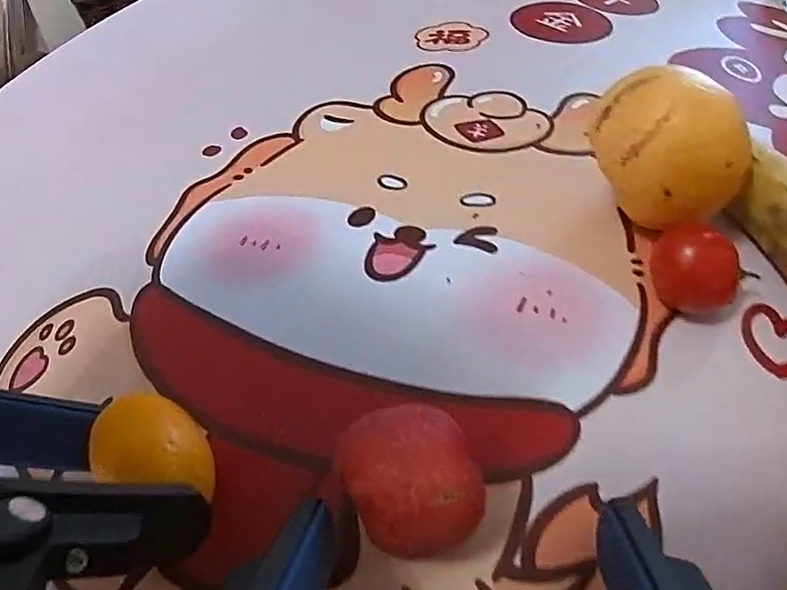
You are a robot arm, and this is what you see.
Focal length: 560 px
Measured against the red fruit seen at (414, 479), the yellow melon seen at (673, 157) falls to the right in the image.
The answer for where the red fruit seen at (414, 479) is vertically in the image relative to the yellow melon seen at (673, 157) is down.
